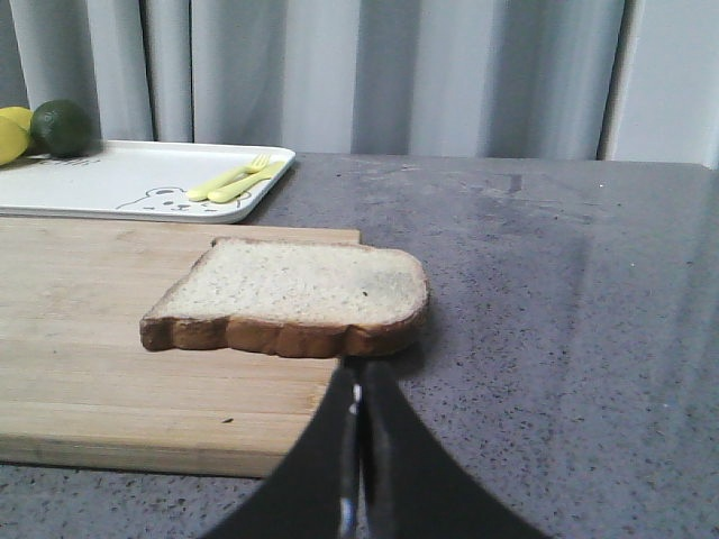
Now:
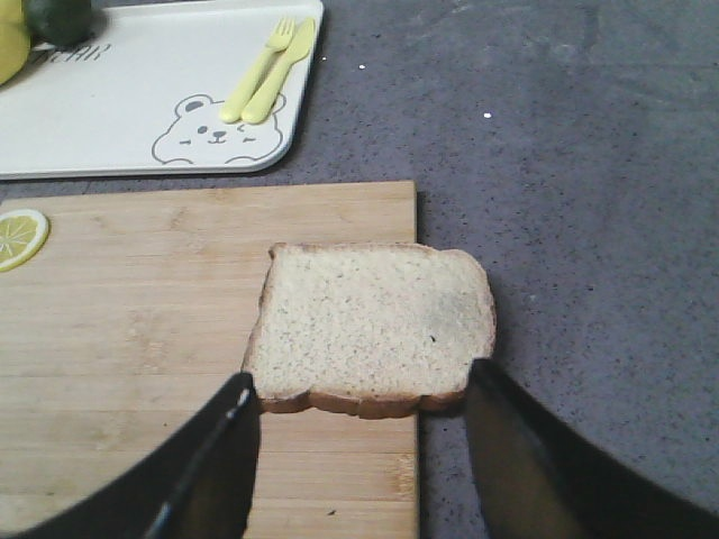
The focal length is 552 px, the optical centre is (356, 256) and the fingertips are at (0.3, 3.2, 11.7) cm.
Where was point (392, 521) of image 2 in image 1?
[297, 429]
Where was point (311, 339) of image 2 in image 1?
[240, 288]
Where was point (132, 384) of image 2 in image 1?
[29, 324]
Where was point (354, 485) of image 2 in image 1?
[260, 402]
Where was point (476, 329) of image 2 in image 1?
[409, 292]
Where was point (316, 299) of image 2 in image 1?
[251, 267]
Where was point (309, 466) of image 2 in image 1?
[212, 387]
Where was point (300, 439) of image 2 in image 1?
[206, 368]
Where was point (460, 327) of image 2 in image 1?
[393, 290]
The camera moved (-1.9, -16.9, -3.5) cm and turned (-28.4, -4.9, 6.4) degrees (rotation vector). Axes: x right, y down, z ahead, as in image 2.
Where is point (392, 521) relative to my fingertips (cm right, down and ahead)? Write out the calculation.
Same point in image 1: (297, 429)
Lens distortion: small
With the camera's turn undone = (297, 429) rotated by (28.4, 4.9, -6.4) degrees = (350, 152)
Parallax in y = 152 - 521 = -369 px
Pixels from centre = 152 - 256 = -104 px
Depth = (focal length * move down - pixels from centre * move ahead) / parallax = (552 * (-16.9) - (-104) * (-3.5)) / (-369) = (-9328.8 - 364) / (-369) = -9692.8 / (-369) = 26.3 cm
Right of the camera = (x - centre x) * depth / focal length = (392 - 356) * 26.3 / 552 = 1.7 cm
Down from the camera = (y - centre y) * depth / focal length = (521 - 256) * 26.3 / 552 = 12.6 cm
From the fingertips = (right, down, depth) - fingertips = (1.7, 12.6, 26.3) - (0.3, 3.2, 11.7) = (1.4, 9.4, 14.6) cm
Is that point where the fingertips would close? no
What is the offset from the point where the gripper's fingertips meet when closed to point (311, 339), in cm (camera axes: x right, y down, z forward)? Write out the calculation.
Same point in image 1: (240, 288)
Lens distortion: small
With the camera's turn undone = (240, 288) rotated by (28.4, 4.9, -6.4) degrees = (269, 12)
Parallax in y = 12 - 339 = -327 px
Pixels from centre = 12 - 256 = -244 px
Depth = (focal length * move down - pixels from centre * move ahead) / parallax = (552 * (-16.9) - (-244) * (-3.5)) / (-327) = (-9328.8 - 854) / (-327) = -10182.8 / (-327) = 31.1 cm
Right of the camera = (x - centre x) * depth / focal length = (311 - 356) * 31.1 / 552 = -2.5 cm
Down from the camera = (y - centre y) * depth / focal length = (339 - 256) * 31.1 / 552 = 4.7 cm
From the fingertips = (right, down, depth) - fingertips = (-2.5, 4.7, 31.1) - (0.3, 3.2, 11.7) = (-2.8, 1.5, 19.4) cm
Is that point where the fingertips would close? no
